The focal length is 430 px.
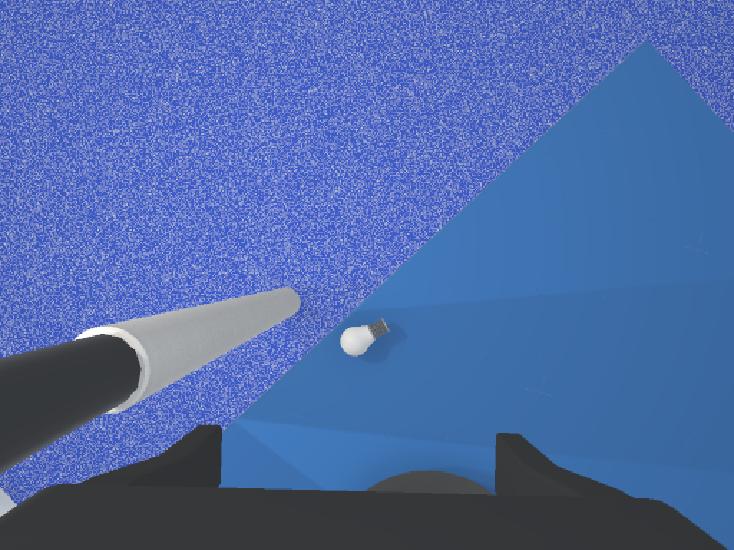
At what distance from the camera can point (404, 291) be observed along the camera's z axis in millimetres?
449

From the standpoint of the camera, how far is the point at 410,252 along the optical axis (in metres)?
1.309

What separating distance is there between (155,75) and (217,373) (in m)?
0.930

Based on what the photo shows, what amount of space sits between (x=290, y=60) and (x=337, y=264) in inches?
24.93

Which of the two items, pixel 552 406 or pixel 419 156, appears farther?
pixel 419 156

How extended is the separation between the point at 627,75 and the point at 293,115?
1.036 metres

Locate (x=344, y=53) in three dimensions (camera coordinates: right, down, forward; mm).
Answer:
(-67, -669, 1304)

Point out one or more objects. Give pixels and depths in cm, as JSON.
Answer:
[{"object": "bulb", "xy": [361, 337], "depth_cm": 42.5}]

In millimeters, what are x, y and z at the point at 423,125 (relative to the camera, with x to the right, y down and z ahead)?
(171, -452, 1303)

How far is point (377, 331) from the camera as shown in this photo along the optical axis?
431mm

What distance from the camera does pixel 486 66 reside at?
1296 mm

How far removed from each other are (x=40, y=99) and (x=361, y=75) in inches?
38.90

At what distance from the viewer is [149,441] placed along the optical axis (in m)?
1.333

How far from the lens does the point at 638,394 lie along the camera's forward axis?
1.463ft

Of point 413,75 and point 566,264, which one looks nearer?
point 566,264

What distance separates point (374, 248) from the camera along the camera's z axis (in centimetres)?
131.1

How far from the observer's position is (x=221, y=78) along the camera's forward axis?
51.67 inches
